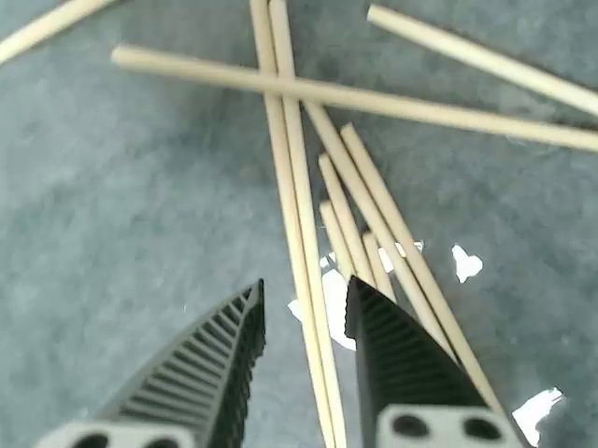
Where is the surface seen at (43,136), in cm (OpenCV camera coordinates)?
(-9.6, -3.3, 16.0)

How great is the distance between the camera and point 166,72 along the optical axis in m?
0.151

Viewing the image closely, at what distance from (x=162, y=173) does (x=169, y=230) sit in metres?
0.023

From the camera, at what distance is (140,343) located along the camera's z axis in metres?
0.186

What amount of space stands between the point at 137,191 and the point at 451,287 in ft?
0.428

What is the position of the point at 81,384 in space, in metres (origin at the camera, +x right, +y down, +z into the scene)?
(-0.099, 0.073, 0.195)

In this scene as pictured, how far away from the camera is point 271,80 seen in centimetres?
14.9

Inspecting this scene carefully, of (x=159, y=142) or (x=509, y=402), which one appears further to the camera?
(x=509, y=402)

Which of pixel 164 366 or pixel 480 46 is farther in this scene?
pixel 480 46

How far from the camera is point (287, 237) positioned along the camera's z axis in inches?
6.57

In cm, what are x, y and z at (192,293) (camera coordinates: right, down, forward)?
(-4.4, 2.9, 17.7)

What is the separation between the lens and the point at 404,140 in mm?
154

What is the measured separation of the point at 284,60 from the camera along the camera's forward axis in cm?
14.7

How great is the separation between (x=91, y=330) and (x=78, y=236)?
44mm

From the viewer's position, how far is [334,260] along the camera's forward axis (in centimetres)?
16.9

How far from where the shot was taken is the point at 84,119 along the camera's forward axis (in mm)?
157

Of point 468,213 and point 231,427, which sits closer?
point 231,427

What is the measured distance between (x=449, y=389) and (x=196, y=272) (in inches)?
4.61

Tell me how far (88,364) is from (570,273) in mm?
208

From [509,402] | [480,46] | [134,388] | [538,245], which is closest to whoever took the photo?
[134,388]

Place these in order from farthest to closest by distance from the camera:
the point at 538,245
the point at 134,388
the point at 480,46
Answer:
the point at 538,245 > the point at 480,46 > the point at 134,388

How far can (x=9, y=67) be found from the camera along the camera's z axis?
15.3 centimetres
